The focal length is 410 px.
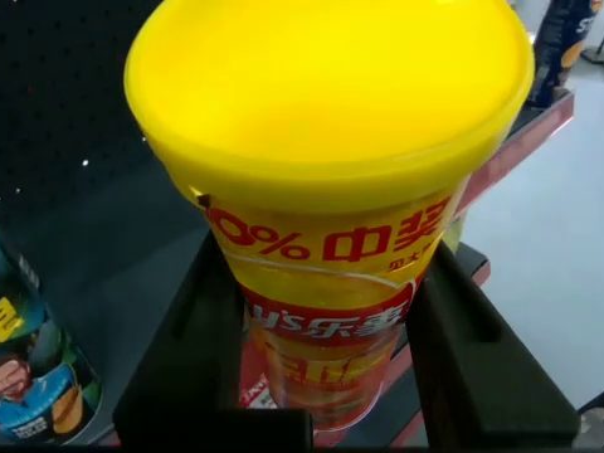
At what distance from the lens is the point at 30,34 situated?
0.373m

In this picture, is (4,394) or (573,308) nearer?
(4,394)

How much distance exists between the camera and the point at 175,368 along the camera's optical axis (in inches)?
2.85

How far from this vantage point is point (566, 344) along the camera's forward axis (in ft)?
4.625

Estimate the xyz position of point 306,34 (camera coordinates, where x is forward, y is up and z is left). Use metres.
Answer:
(0.064, 0.030, -0.001)

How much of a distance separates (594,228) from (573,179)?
344 mm

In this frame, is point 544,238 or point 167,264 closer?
point 167,264

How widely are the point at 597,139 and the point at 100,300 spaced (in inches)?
108.34

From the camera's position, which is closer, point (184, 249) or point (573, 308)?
point (184, 249)

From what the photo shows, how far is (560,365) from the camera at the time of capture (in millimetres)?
1350

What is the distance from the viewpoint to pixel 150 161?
1.696 ft

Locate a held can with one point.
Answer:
[326, 215]

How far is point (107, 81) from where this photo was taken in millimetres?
441

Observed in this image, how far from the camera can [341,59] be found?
0.061 m

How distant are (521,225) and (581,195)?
43.9 cm

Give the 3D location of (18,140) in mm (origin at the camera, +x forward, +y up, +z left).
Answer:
(404, 88, 288)

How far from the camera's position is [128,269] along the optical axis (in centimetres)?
38.3

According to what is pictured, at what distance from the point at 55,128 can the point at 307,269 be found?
0.455 meters
